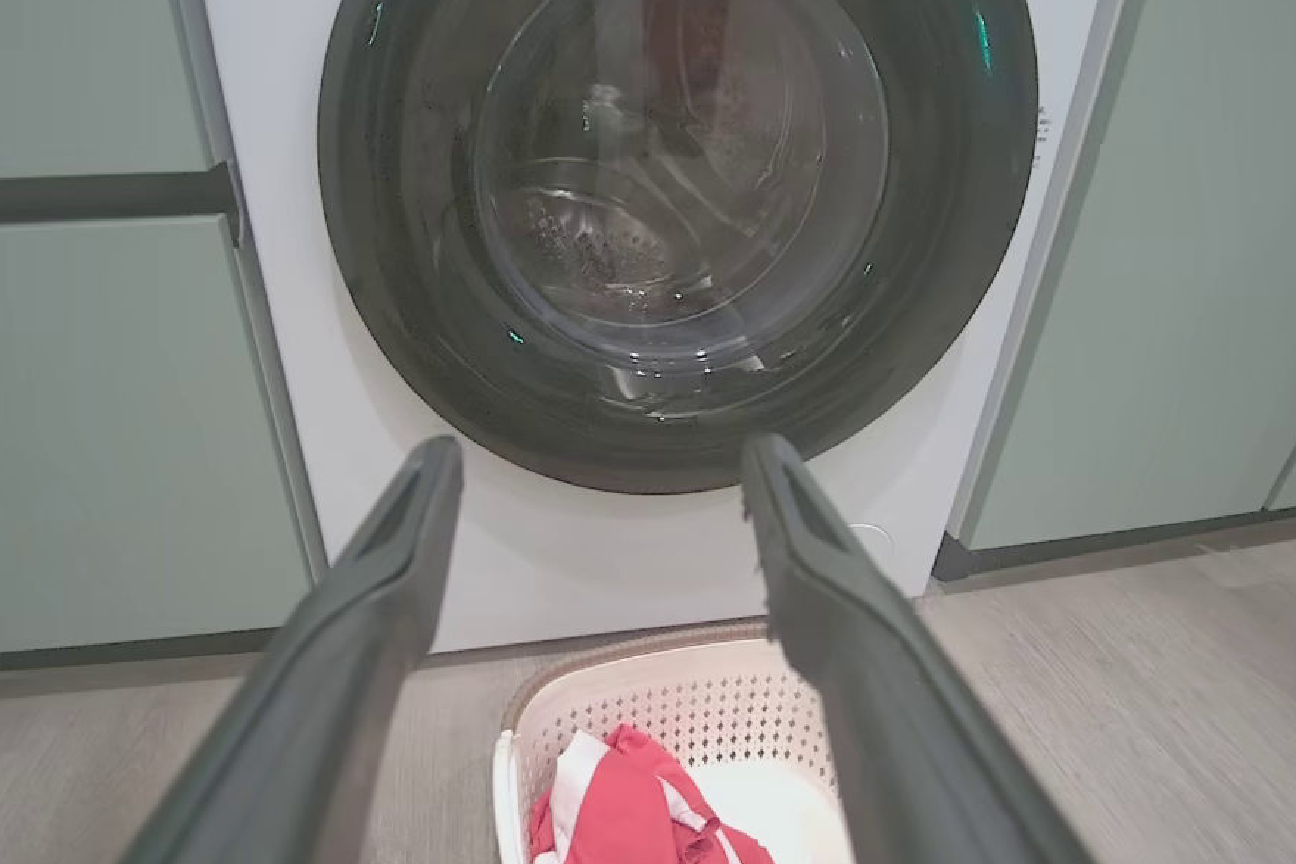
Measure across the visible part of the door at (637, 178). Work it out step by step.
Real size ≈ 48.1 cm
Opposite edges: (321, 178), (1028, 178)
Size in pixels = 1028 - 321 = 707 px
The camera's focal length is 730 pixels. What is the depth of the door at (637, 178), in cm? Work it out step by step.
Depth = focal length * real size / size in pixels = 730 * 48.1 / 707 = 49.7 cm
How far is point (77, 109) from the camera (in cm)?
43.4
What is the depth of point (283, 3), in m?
0.424
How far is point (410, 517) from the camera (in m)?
0.089
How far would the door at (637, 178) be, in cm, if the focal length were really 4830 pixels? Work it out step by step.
Depth = focal length * real size / size in pixels = 4830 * 48.1 / 707 = 328.6 cm
